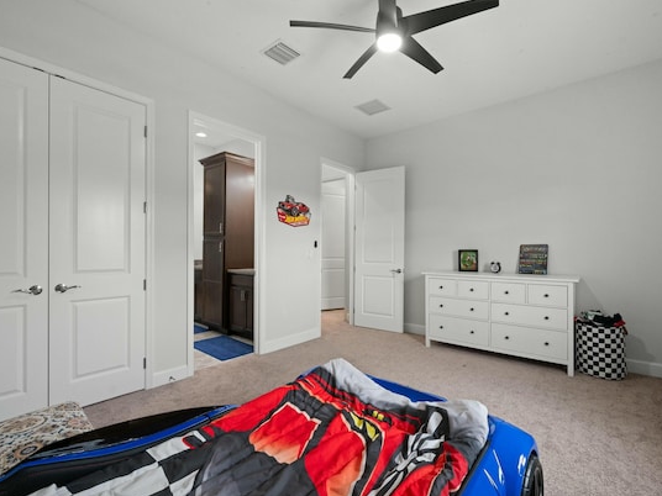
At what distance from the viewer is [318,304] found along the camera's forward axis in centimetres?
432

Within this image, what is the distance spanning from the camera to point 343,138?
15.7 ft

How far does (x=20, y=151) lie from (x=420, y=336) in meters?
4.34

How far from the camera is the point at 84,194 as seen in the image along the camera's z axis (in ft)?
8.02

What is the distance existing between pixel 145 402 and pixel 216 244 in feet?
8.08

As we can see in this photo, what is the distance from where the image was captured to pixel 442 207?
14.3ft

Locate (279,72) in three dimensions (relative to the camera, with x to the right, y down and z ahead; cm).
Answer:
(-50, -176, 329)

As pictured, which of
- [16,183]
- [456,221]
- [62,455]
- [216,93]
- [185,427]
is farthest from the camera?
[456,221]

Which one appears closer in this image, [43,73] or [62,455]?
[62,455]

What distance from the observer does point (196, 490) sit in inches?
34.1

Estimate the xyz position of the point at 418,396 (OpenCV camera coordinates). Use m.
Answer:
(0.42, 0.72, 1.55)

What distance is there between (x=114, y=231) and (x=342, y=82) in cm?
259

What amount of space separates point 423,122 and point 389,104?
30.9 inches

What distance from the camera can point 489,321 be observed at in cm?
350

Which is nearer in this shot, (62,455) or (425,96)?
(62,455)

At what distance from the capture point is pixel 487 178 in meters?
3.99

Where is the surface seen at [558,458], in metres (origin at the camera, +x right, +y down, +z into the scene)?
(1.30, 1.20, 1.81)

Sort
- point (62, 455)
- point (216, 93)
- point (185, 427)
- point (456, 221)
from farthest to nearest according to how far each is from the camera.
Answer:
point (456, 221), point (216, 93), point (185, 427), point (62, 455)

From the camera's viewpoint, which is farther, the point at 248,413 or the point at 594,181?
the point at 594,181

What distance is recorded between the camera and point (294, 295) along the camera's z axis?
13.2 feet

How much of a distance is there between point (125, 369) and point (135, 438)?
1725 millimetres

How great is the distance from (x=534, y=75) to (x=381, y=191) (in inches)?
87.2

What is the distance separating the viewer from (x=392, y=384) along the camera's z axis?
1698mm
